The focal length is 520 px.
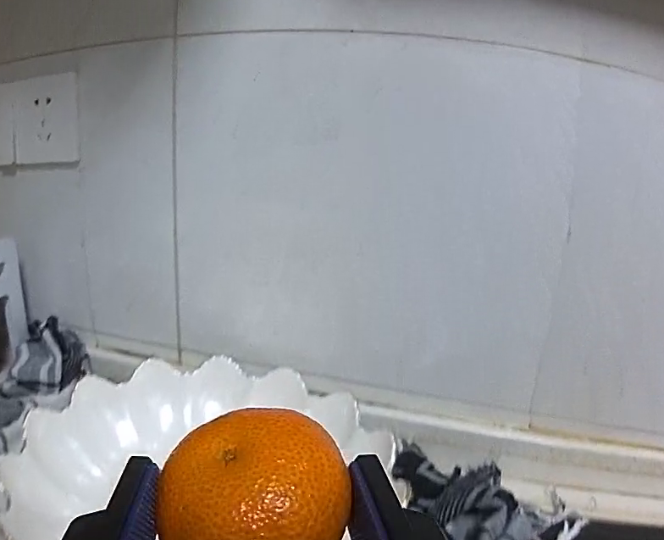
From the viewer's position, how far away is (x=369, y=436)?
0.386 metres

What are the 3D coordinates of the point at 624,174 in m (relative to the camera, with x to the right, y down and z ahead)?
(0.233, -0.080, 0.362)

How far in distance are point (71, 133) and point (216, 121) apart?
154mm

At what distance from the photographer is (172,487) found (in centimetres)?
10.0

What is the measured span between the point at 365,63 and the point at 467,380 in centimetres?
27.5

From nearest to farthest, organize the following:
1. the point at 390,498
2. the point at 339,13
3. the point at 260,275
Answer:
the point at 390,498
the point at 339,13
the point at 260,275

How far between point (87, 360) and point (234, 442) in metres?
0.457

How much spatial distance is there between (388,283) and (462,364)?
9.6cm

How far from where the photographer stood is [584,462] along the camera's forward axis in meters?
0.416

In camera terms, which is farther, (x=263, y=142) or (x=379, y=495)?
(x=263, y=142)

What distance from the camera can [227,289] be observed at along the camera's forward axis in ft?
1.530

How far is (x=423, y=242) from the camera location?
1.363 ft

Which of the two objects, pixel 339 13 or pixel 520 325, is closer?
pixel 339 13

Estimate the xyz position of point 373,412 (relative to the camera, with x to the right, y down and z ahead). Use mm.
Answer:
(39, 126, 455)

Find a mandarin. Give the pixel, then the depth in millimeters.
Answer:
(254, 503), 95 millimeters

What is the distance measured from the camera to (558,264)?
1.295 ft

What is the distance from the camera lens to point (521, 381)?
0.429m

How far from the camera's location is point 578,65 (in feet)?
1.141
